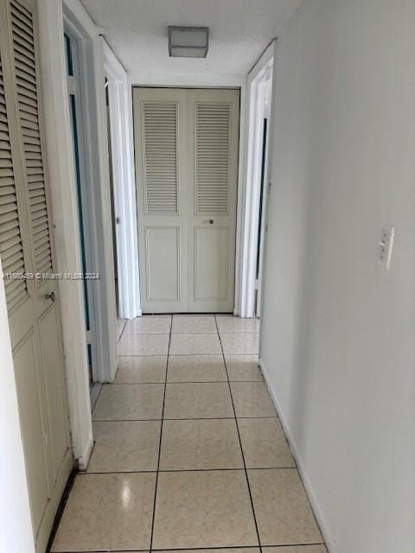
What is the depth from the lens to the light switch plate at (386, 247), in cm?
112.4
